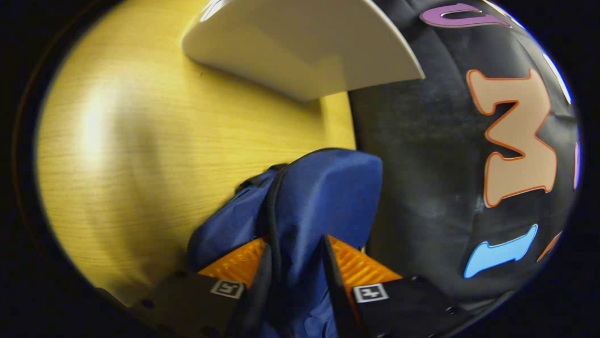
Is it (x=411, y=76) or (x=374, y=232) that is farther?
(x=374, y=232)

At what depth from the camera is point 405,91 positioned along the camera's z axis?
322 millimetres

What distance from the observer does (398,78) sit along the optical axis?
17.5 centimetres

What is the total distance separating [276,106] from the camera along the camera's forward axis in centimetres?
20.1

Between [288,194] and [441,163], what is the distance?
351 mm

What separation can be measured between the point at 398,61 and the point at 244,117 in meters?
0.174

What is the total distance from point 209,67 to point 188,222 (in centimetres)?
14.8

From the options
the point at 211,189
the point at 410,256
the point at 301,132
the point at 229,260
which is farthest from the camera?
the point at 410,256

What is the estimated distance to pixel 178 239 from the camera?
0.319 feet

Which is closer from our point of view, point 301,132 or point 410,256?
point 301,132

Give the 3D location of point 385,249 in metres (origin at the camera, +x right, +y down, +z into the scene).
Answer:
(0.223, 0.244, 0.399)

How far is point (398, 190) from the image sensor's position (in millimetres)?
373

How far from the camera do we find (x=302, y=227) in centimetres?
11.7

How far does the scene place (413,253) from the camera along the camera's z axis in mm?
344

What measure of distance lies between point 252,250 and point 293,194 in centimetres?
5.4

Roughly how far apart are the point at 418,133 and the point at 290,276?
1.270 feet

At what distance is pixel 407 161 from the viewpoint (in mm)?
359

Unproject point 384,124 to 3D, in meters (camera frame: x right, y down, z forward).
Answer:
(0.198, -0.117, 0.379)

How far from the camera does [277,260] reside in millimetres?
104

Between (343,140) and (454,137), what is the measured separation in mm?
249

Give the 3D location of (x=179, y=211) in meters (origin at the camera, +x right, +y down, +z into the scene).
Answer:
(-0.084, 0.034, 0.103)

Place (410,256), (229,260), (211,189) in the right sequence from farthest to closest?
1. (410,256)
2. (211,189)
3. (229,260)

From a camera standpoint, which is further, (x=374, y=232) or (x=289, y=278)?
(x=374, y=232)
